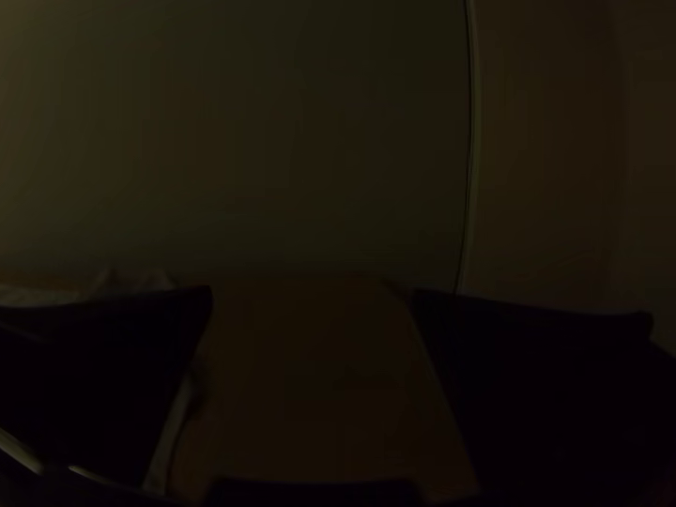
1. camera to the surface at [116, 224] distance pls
49.1 cm
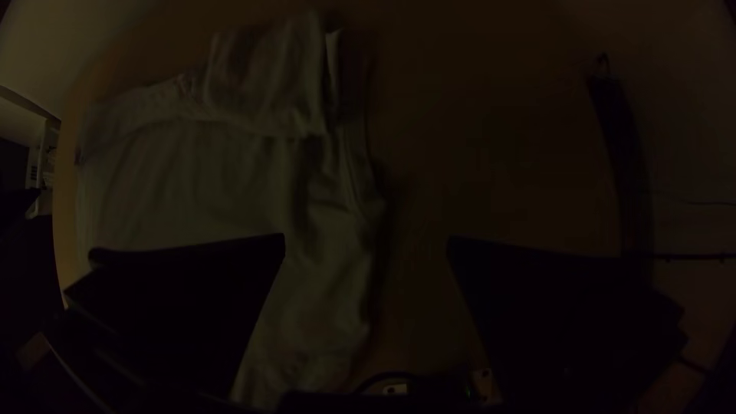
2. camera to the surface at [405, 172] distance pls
24.3 cm
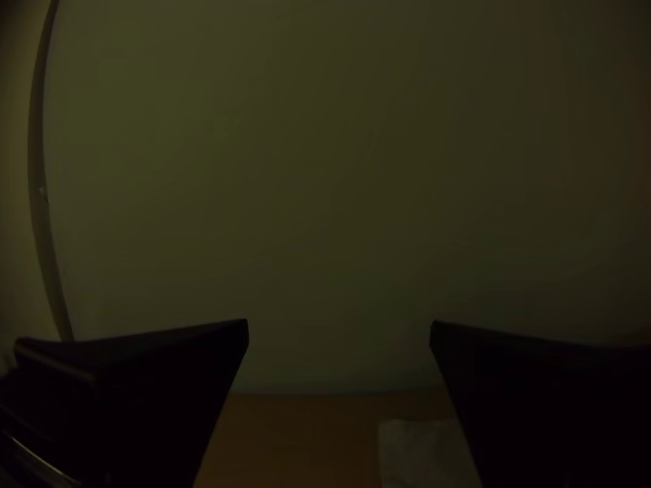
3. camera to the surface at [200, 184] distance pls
45.7 cm
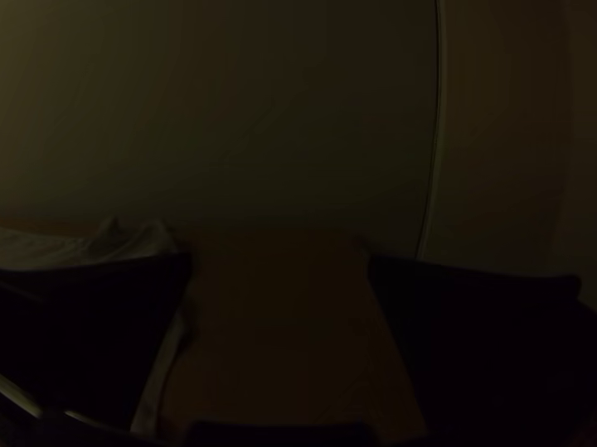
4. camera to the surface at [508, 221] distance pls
67.4 cm
